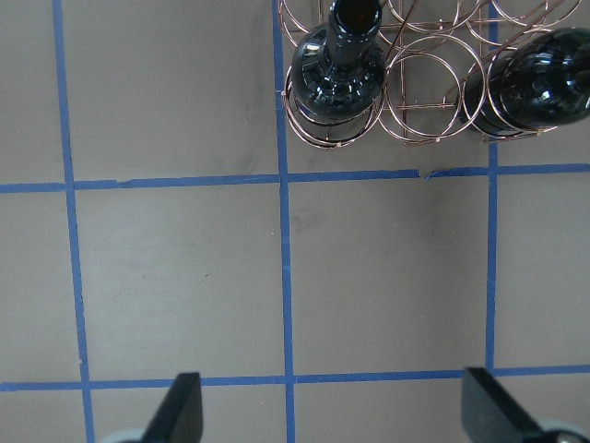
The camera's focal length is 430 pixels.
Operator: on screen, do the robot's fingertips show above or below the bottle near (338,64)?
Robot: below
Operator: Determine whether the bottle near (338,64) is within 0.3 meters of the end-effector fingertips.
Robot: yes
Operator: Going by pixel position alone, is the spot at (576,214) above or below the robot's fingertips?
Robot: above
